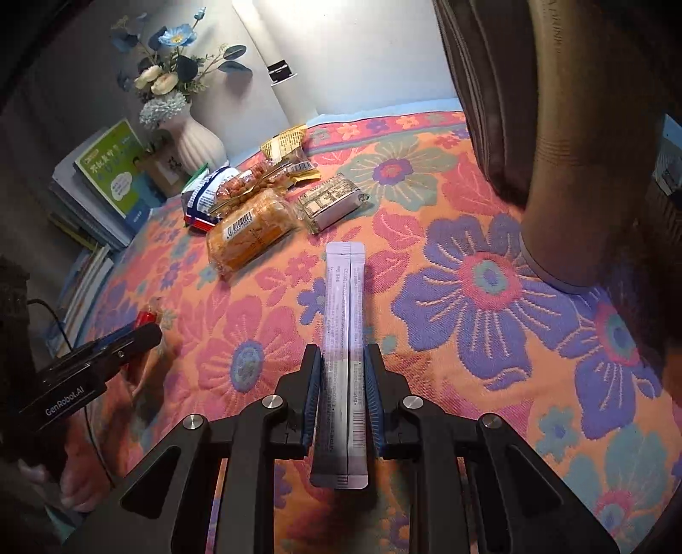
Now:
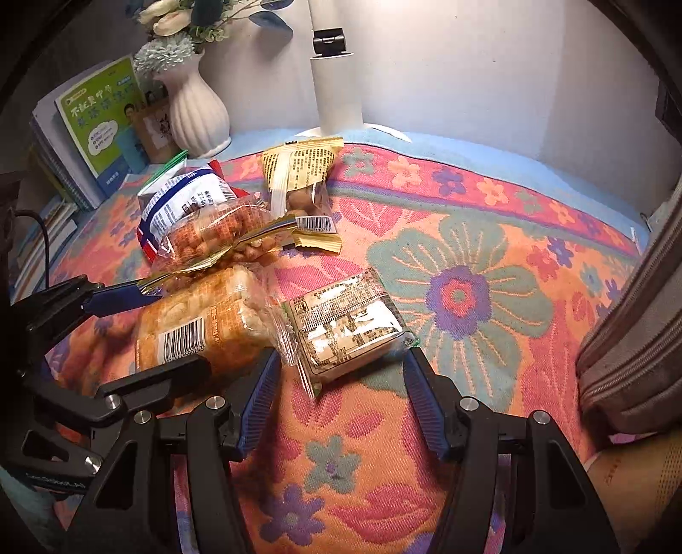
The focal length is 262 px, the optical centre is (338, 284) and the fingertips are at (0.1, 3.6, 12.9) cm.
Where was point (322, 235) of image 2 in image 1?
[307, 172]
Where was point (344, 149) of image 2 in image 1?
[308, 131]
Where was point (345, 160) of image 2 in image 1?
[311, 136]
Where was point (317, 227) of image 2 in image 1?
[303, 168]
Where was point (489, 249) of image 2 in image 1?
[408, 147]
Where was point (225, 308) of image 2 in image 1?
[262, 203]
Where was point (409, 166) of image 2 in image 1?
[350, 126]
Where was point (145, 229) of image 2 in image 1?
[192, 211]
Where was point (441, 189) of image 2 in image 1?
[372, 131]
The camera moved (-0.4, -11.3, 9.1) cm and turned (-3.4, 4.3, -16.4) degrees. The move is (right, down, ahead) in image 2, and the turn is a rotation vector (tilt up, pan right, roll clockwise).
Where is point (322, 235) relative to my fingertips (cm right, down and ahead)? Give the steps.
Same point in image 1: (307, 172)
Lens distortion: too large to triangulate
Depth ≈ 16.8 cm
Right of the camera = (x − centre x) × depth ÷ focal length = (322 − 338) × 16.8 ÷ 262 = -1.0 cm
Down from the camera = (y − centre y) × depth ÷ focal length = (235 − 284) × 16.8 ÷ 262 = -3.1 cm
Offset = (right, down, depth) − fingertips = (-1.0, -3.1, 16.8) − (0.1, 3.6, 12.9) = (-1.1, -6.7, 3.9) cm
Between the fingers? no
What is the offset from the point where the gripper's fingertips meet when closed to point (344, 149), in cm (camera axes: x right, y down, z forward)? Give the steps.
Same point in image 1: (308, 131)
Lens distortion: too large to triangulate
Depth ≈ 19.9 cm
Right of the camera ≈ 0.5 cm
Down from the camera ≈ -11.3 cm
Offset = (right, down, depth) − fingertips = (0.5, -11.3, 19.9) − (0.1, 3.6, 12.9) = (0.4, -14.9, 7.0) cm
Between the fingers? no
